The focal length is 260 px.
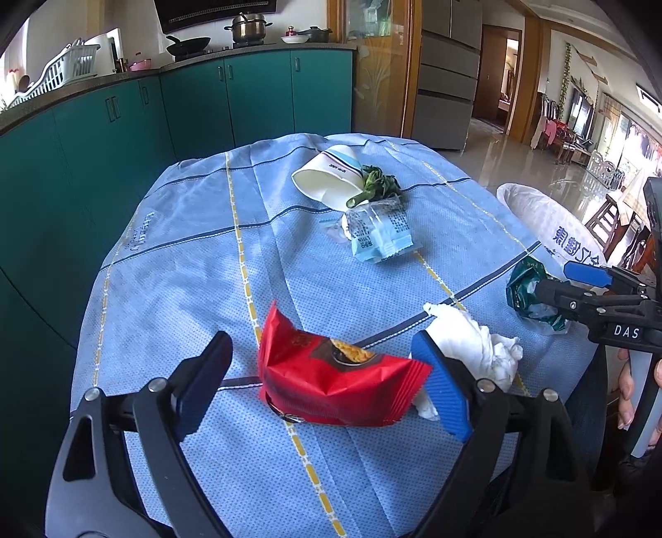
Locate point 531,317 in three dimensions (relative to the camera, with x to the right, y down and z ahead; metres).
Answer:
(0.182, 0.045, 0.161)

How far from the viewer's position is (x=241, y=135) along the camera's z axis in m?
1.489

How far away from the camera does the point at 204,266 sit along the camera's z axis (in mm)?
219

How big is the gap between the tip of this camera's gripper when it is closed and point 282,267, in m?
0.099

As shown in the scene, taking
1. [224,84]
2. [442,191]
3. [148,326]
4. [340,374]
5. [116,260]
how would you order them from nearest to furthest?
[340,374] < [148,326] < [116,260] < [442,191] < [224,84]

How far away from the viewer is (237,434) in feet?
0.402

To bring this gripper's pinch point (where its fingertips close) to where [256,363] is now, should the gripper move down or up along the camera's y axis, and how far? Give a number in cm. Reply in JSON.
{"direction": "down", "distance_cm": 2.9}

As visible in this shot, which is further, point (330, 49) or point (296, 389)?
point (330, 49)

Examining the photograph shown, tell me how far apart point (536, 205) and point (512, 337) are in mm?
452

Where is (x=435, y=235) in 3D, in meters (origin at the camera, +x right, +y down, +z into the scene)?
(0.121, -0.033, 0.250)

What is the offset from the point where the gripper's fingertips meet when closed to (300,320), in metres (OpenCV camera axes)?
(-0.015, 0.005, 0.051)

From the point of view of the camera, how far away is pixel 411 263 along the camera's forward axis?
0.222m

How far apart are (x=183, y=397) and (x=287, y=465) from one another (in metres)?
0.090

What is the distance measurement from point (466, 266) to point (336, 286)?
131 millimetres

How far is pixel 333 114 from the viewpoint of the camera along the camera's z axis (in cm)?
156.1

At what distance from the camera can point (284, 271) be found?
21.5 centimetres

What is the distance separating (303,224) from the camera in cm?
25.8

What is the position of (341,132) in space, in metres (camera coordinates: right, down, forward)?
(0.149, -0.983, 1.681)

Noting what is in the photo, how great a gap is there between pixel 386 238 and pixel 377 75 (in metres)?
1.479

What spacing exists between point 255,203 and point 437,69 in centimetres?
188.5

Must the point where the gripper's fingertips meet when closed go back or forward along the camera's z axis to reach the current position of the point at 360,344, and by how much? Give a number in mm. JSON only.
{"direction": "forward", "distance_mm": 38}

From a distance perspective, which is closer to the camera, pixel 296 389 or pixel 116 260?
pixel 296 389

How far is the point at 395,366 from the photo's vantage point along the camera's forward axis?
0.088 meters

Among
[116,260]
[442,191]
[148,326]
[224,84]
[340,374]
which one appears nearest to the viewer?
[340,374]

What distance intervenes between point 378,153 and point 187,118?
148.5 cm

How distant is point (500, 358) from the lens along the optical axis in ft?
0.353
